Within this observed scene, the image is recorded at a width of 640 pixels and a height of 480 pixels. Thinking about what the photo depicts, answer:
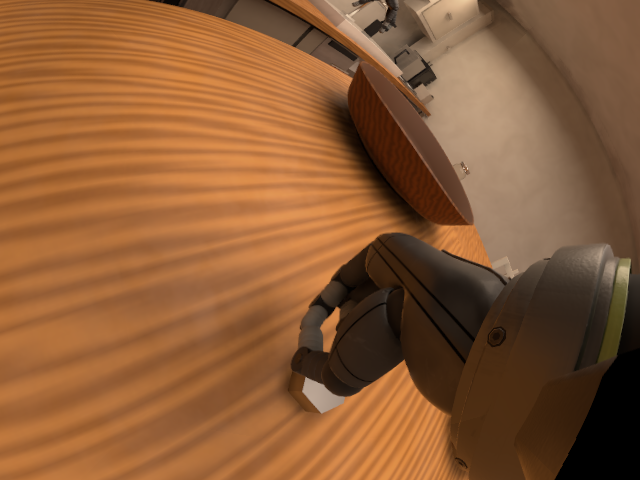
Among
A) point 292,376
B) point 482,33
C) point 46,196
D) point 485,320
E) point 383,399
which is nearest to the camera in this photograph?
point 485,320

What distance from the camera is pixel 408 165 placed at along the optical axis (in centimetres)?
31.5

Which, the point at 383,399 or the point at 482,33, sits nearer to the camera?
the point at 383,399

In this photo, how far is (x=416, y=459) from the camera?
0.635 ft

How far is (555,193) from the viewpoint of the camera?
2.16 meters

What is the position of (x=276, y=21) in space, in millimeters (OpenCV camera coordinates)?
(-214, -1074, 919)

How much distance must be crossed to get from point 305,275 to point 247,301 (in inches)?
2.31

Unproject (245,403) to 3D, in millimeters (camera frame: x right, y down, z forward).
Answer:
(-44, 97, 125)

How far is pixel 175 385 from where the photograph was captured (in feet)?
0.34

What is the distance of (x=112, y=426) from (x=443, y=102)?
12.272ft

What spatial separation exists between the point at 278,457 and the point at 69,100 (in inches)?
11.34

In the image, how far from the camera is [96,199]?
0.355 feet

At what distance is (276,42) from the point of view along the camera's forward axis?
1.284 ft

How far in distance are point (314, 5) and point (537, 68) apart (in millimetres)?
2915

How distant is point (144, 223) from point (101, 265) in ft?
0.12

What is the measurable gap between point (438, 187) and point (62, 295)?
380 millimetres

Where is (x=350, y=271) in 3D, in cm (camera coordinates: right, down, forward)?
(1.6, 1.7, 13.5)

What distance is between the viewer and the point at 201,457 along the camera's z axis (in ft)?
0.30

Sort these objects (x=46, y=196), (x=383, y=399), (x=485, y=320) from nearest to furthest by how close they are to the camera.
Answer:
1. (x=485, y=320)
2. (x=46, y=196)
3. (x=383, y=399)

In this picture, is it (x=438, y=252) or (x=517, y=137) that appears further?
(x=517, y=137)

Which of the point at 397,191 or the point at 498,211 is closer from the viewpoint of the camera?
the point at 397,191

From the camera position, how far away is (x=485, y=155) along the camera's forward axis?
8.655ft

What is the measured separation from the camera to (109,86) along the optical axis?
0.427 ft
